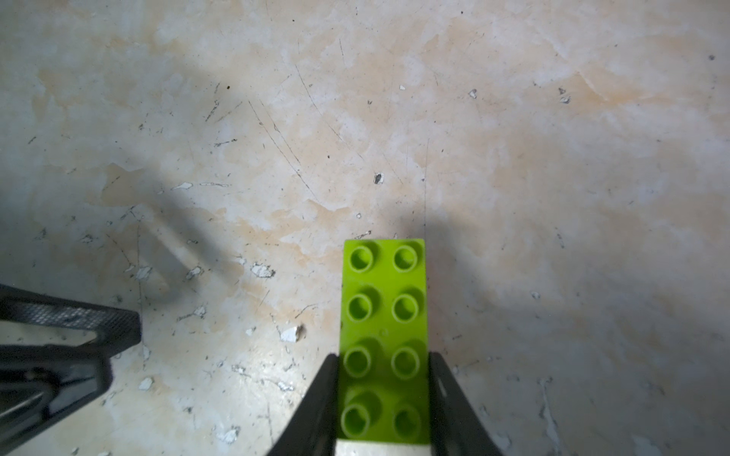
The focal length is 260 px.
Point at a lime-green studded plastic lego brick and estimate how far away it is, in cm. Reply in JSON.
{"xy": [383, 326], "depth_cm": 8.3}
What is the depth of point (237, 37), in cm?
18.0
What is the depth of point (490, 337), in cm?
12.3
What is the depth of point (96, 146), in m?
0.173
